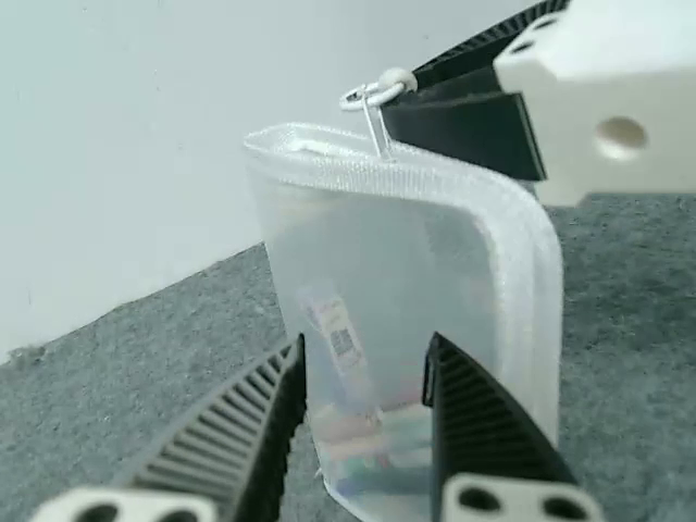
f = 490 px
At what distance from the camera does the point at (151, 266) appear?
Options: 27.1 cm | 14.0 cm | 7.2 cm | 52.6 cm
52.6 cm
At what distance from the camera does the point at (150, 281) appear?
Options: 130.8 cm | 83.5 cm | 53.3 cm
53.3 cm
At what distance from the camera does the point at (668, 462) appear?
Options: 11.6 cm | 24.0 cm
24.0 cm
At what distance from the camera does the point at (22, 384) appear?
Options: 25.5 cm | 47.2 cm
47.2 cm
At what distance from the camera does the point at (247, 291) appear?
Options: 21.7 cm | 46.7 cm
46.7 cm
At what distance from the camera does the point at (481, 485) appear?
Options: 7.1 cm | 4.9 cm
7.1 cm
